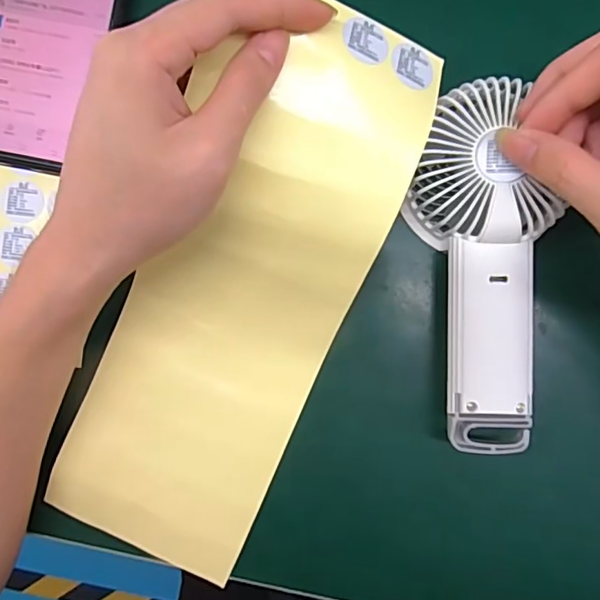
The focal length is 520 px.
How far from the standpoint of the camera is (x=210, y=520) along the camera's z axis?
0.282 metres

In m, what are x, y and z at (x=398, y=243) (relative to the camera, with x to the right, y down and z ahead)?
(0.053, -0.030, 0.278)

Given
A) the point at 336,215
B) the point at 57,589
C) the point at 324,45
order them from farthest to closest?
the point at 57,589 > the point at 336,215 > the point at 324,45

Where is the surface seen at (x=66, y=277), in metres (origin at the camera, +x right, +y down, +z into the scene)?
(-0.093, -0.009, 0.207)

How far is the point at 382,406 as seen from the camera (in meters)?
0.288

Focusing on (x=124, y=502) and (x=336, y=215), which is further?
(x=124, y=502)

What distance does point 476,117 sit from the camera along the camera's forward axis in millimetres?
240

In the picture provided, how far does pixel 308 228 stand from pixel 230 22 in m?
0.097

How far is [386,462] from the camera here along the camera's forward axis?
11.37 inches

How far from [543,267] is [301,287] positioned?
0.442 ft

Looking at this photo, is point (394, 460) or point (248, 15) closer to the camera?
point (248, 15)

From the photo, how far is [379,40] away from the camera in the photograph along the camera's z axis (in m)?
0.235

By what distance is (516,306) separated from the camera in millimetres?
248

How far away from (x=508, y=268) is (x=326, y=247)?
87 millimetres

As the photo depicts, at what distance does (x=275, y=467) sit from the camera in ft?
0.929

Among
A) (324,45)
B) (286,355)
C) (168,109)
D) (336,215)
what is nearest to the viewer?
(168,109)

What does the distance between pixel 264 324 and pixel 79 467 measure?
130 millimetres

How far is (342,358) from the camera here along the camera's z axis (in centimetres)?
28.4

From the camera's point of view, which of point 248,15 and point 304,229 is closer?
point 248,15

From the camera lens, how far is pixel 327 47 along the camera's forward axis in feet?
0.742

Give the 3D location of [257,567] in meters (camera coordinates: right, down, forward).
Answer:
(-0.023, 0.144, 0.286)

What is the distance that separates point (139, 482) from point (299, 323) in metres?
0.122

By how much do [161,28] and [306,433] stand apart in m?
0.205
